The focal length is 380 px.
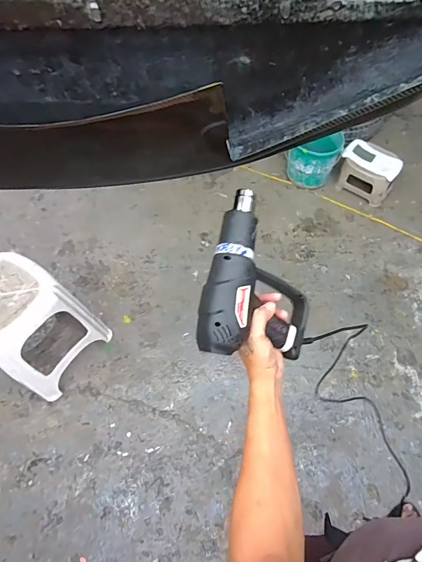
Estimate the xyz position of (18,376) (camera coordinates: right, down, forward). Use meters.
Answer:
(-0.666, 0.342, 1.431)

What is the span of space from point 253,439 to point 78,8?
523mm

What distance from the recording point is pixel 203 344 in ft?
1.740

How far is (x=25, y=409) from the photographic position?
158.5cm

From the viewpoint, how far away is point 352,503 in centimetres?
131.7

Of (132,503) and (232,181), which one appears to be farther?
(232,181)

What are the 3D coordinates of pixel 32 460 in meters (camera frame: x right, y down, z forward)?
(-0.652, 0.674, 1.497)

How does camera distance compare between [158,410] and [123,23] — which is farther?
[158,410]

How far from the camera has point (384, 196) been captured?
1925 millimetres

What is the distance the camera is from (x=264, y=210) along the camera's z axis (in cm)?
201.8

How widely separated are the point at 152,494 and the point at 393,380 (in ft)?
3.428

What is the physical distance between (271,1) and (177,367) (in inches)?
54.81

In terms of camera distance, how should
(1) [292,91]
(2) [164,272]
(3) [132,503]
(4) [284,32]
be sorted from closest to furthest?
1. (4) [284,32]
2. (1) [292,91]
3. (3) [132,503]
4. (2) [164,272]

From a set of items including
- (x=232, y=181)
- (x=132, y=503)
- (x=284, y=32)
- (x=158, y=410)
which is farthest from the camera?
(x=232, y=181)

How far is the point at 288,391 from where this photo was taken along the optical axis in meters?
1.504

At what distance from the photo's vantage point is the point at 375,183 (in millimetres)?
1902

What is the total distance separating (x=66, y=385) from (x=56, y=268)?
1.837ft

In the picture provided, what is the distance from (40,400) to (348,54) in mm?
1591

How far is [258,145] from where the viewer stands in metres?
0.568

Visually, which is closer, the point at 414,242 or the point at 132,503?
the point at 132,503

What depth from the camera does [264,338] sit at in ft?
1.769

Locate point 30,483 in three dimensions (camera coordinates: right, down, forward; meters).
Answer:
(-0.643, 0.737, 1.453)

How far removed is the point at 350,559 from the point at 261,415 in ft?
0.616
